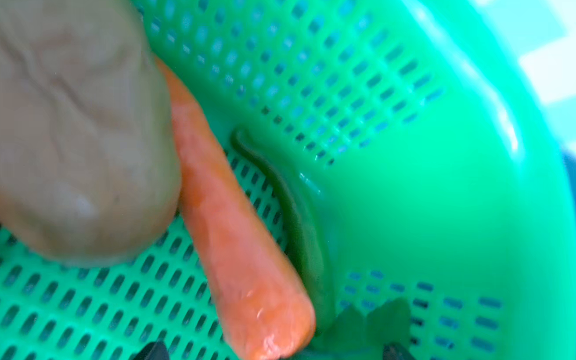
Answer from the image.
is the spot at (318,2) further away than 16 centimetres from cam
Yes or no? no
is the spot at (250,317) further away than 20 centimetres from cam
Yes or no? no
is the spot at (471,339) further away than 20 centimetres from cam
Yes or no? no
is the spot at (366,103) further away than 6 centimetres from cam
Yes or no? yes
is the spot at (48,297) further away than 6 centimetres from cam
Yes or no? yes
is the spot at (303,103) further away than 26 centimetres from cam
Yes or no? no
